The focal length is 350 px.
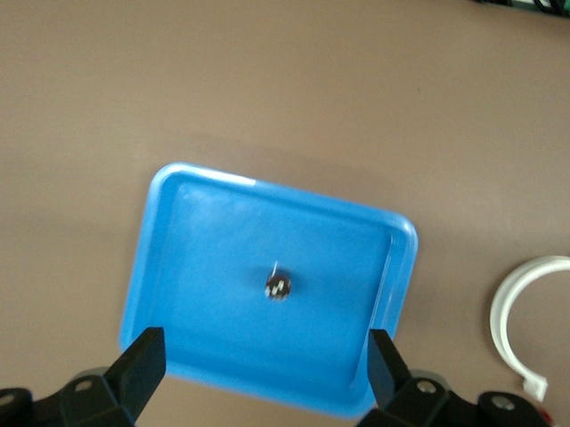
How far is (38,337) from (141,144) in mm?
298

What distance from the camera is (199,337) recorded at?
46.1 cm

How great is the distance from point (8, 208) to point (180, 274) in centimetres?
24.4

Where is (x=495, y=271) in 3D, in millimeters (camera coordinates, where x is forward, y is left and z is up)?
(449, -272, -71)

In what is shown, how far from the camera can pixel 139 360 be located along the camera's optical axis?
12.5cm

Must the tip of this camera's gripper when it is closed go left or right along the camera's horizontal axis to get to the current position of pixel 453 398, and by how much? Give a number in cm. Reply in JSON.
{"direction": "right", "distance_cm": 6.1}

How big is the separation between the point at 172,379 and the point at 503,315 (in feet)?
1.445

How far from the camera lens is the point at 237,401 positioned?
467mm

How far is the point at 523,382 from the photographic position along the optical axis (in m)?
0.459

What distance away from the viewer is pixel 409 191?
444 millimetres

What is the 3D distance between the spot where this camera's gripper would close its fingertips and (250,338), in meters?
0.314

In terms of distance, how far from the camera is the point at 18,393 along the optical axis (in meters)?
0.099

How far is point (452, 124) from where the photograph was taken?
0.437 meters

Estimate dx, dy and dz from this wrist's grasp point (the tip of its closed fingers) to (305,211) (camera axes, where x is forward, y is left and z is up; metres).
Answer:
(0.281, -0.034, 0.070)

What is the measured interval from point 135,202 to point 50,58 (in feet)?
0.698

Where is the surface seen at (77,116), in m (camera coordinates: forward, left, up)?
(0.443, 0.273, 0.130)

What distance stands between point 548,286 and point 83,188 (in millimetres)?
624

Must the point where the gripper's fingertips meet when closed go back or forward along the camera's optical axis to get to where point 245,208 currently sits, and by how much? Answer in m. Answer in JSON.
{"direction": "forward", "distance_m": 0.283}

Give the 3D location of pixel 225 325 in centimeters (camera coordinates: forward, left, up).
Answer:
(45.9, 8.3, -14.4)

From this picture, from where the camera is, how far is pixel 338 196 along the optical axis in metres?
0.445

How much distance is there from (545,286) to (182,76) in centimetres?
54.4

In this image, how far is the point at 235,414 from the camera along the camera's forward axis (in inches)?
18.44
